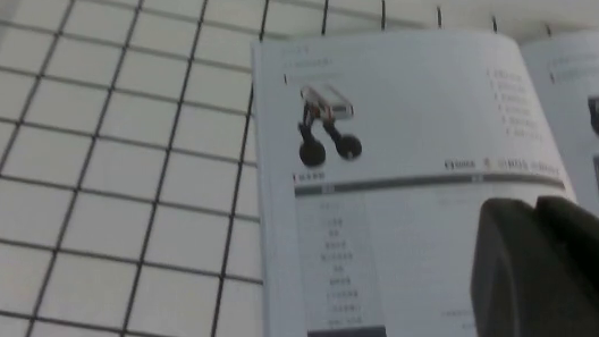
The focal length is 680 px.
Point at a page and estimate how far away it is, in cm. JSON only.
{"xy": [389, 133], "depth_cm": 47.7}
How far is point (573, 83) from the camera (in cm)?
53.5
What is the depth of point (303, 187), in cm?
45.5
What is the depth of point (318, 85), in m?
0.51
